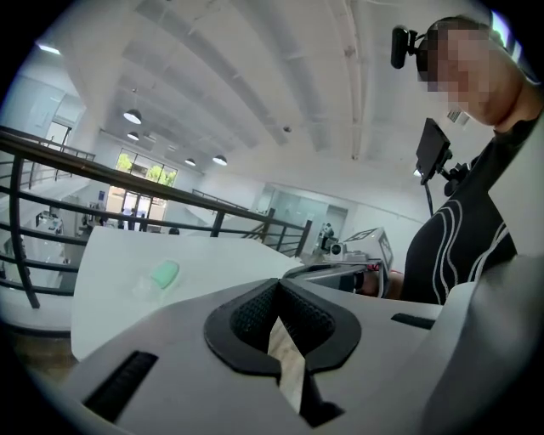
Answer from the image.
[request] Verify: the soap @ column 165, row 273 has smaller depth from the camera than the table @ column 220, row 263. Answer yes or no.
[reply] yes
[request] Work out which of point column 308, row 291 and point column 172, row 161 is closer to the camera.
[reply] Point column 308, row 291 is closer to the camera.
[request] Which is nearer in depth, point column 257, row 144 or point column 178, row 227?
[reply] Point column 178, row 227 is nearer the lens.
[request] I need to know: is point column 238, row 201 over 12 m from the camera? Answer yes or no.
[reply] no
[request] Looking at this photo, would you say point column 387, row 202 is nearer to the camera than point column 288, row 200? Answer yes or no.
[reply] yes
